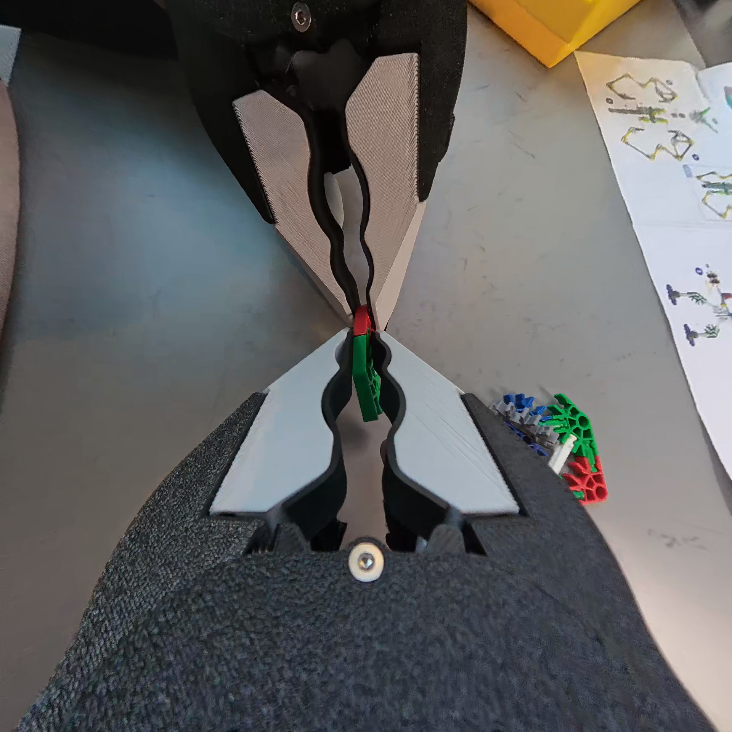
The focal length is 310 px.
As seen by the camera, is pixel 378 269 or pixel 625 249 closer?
pixel 378 269

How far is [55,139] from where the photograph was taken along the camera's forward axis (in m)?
0.178

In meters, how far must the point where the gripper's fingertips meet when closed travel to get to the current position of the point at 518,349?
0.102

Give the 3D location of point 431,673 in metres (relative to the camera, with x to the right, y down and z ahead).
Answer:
(0.009, 0.041, 0.041)

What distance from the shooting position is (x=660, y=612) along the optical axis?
16.1 centimetres

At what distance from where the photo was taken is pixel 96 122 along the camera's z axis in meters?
0.185

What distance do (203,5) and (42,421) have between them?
0.567ft

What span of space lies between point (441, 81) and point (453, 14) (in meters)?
0.014

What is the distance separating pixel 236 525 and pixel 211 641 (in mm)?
19

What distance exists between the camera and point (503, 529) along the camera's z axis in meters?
0.061

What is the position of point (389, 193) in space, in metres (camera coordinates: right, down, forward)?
(0.009, -0.064, 0.115)

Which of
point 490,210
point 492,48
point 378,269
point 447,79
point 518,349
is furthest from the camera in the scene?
point 492,48

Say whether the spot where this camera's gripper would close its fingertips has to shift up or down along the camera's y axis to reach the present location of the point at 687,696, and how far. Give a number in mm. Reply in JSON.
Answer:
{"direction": "down", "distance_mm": 60}

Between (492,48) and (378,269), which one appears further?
(492,48)

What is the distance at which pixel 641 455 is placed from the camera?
184 mm

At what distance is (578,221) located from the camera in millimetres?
227

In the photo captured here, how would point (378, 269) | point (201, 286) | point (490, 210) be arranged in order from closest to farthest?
point (378, 269), point (201, 286), point (490, 210)

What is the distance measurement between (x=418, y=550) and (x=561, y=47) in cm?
38.2

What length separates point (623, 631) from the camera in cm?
4.7

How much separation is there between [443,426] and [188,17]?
0.147 metres

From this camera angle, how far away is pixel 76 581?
12.8cm

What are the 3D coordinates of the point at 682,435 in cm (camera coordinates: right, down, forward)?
(19.8, 4.3, 19.2)

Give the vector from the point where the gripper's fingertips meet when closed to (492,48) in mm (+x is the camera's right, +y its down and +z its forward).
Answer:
(108, -258, 111)

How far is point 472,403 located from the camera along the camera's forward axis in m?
0.092

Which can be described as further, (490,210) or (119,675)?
(490,210)

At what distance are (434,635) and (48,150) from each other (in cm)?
28.2

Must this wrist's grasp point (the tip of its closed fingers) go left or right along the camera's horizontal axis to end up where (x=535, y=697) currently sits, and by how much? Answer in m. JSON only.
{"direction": "right", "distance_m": 0.021}
